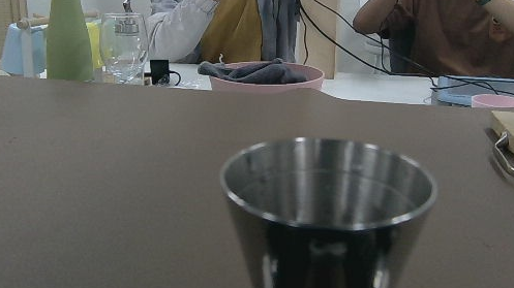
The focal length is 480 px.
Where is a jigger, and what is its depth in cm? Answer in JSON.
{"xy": [328, 213], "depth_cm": 12.6}
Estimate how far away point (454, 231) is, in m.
0.306
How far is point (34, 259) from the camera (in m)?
0.269
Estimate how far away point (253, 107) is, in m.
0.575
